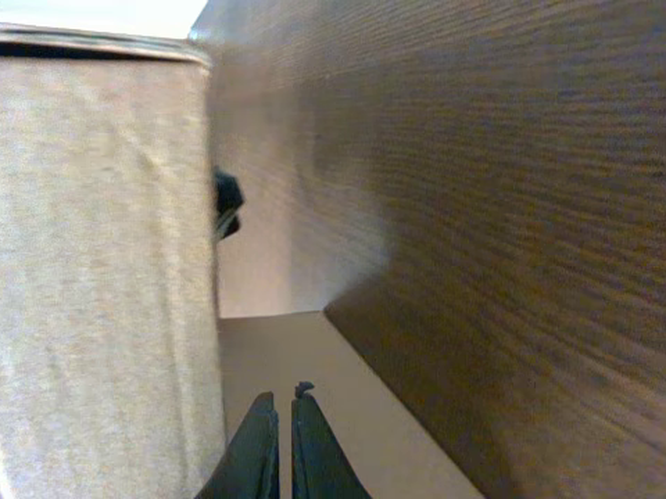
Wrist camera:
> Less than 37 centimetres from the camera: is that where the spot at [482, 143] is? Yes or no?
Yes.
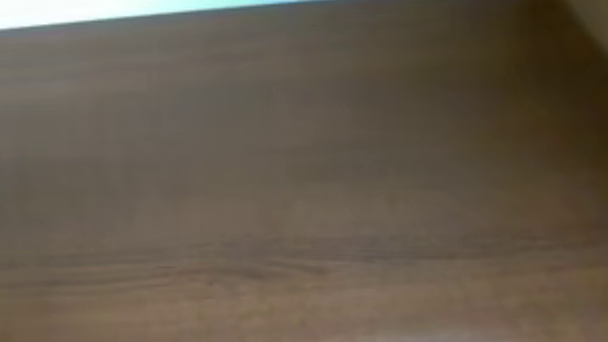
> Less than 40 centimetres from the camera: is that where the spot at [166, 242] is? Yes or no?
No.
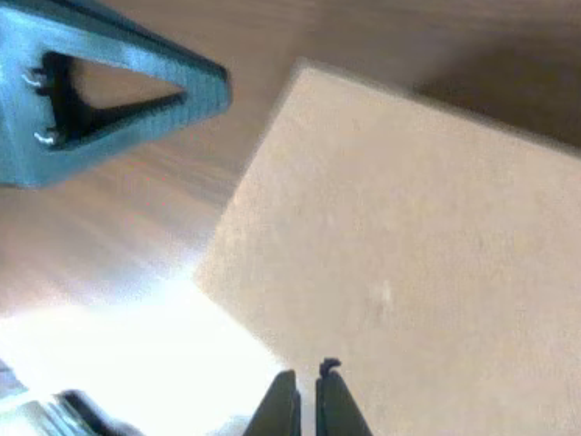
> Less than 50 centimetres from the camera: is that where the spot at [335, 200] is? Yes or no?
Yes.
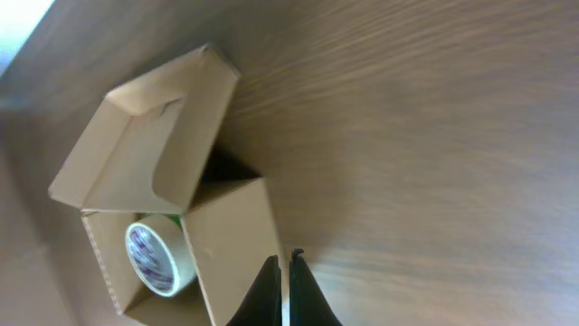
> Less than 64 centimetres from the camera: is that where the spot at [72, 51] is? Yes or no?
Yes.
